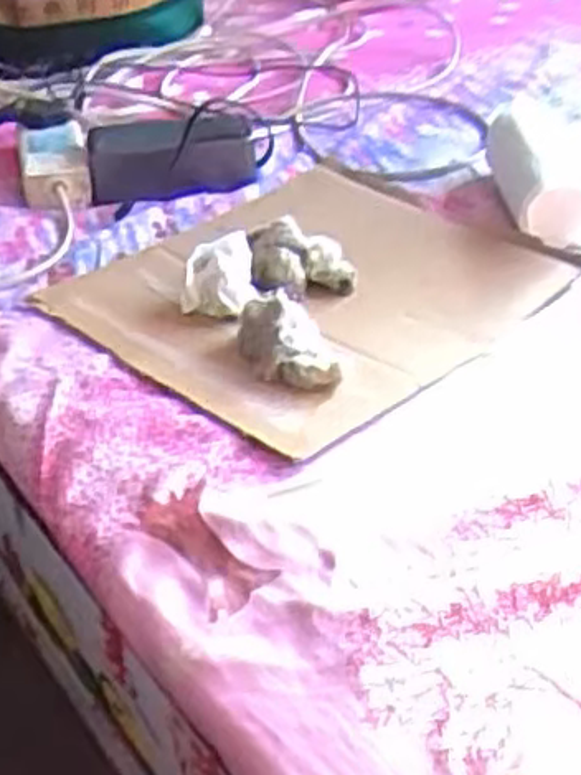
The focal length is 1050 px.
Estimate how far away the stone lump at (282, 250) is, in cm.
71.6
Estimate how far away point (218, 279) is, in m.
0.673
